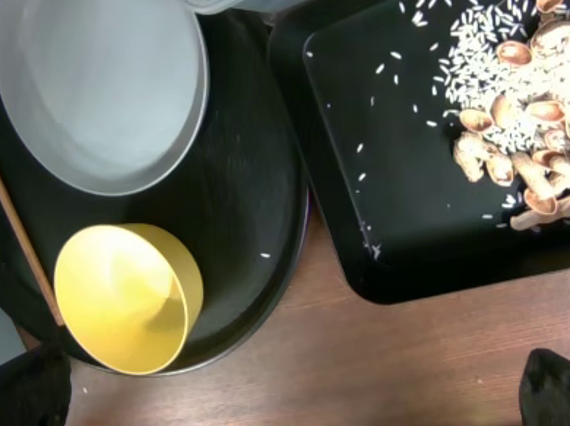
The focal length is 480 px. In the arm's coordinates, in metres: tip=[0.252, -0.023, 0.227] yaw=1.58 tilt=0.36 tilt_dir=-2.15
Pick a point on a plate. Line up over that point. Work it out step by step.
Plate: pixel (100, 50)
Where the gripper would land: (403, 173)
Error right in the picture ~ -0.228 m
Error up in the picture ~ 0.083 m
Picture right, in the arm's axes = (cos(yaw), sin(yaw)) = (cos(1.58), sin(1.58)) = (-0.009, 1.000)
Picture up, in the arm's axes = (-sin(yaw), cos(yaw)) = (-1.000, -0.009)
Move = error right * picture right + error up * picture up = -0.228 * (-0.009, 1.000) + 0.083 * (-1.000, -0.009) = (-0.081, -0.229) m
Target = tip + move = (0.252, -0.023) + (-0.081, -0.229) = (0.171, -0.252) m
Distance to move = sqrt((-0.081)**2 + (-0.229)**2) = 0.243 m
Lined up to begin with (within 0.02 m)? 0.243 >= 0.02, so no
